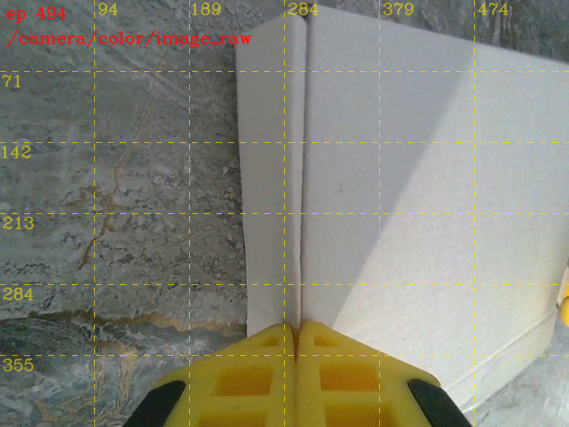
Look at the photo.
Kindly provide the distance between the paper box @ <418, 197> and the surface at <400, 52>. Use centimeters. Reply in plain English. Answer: roughly 4.2 cm
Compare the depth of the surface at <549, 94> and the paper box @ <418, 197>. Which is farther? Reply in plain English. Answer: My answer is the surface at <549, 94>.
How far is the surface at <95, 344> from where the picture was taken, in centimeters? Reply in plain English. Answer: 9.1 cm or so.
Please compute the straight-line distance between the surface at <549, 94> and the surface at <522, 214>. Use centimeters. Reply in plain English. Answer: The distance is about 5.2 cm.
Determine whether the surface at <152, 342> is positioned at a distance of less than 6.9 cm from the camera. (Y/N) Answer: N.
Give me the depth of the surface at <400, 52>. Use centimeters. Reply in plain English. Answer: Somewhere near 8.8 cm.
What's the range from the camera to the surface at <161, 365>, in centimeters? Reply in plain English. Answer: Looks like 10.3 cm.
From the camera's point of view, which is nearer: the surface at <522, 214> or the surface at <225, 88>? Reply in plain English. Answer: Pretty sure it's the surface at <225, 88>.
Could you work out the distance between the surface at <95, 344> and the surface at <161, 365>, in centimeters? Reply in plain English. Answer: Somewhere around 2.0 cm.
